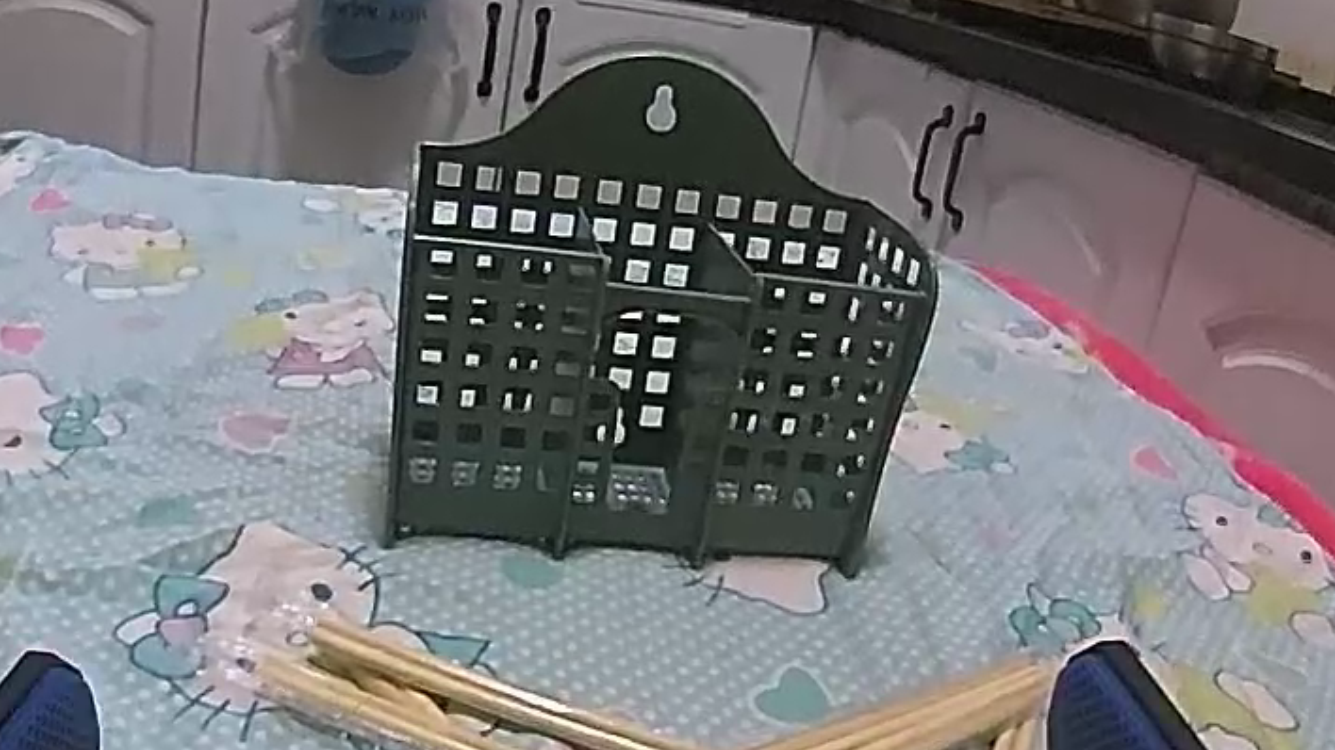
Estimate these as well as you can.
From the patterned cloth seen at <80, 402> to the green basket seen at <655, 342> it is 9 inches.
In camera coordinates, the green basket seen at <655, 342> has a depth of 16 inches.
In reality, the green basket seen at <655, 342> is 7 inches wide.
The camera sees the patterned cloth seen at <80, 402> at a depth of 17 inches.
